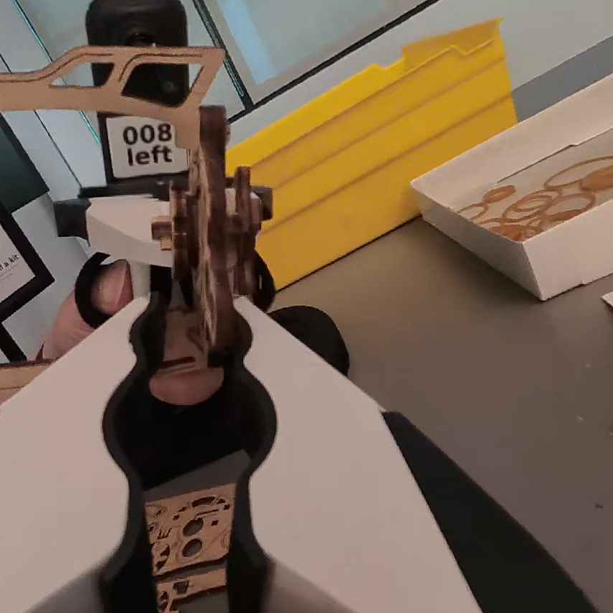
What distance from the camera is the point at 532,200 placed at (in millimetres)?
417

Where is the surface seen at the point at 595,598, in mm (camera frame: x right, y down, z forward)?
(75, 79, 169)

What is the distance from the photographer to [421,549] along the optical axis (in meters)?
0.074

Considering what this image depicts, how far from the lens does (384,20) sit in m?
2.831

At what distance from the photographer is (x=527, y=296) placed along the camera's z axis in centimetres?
31.9

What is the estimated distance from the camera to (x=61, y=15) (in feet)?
8.507

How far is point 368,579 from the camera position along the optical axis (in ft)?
0.226

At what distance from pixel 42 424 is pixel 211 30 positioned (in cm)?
295.0

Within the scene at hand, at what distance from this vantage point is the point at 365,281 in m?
0.429

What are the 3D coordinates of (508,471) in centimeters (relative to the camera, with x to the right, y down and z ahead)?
(6.8, 6.0, 22.0)

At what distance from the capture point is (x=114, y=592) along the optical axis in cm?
6.5

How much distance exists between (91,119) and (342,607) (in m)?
2.981

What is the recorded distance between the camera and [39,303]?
2591 mm

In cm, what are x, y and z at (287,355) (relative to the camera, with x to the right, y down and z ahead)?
(-0.5, 1.0, 11.0)
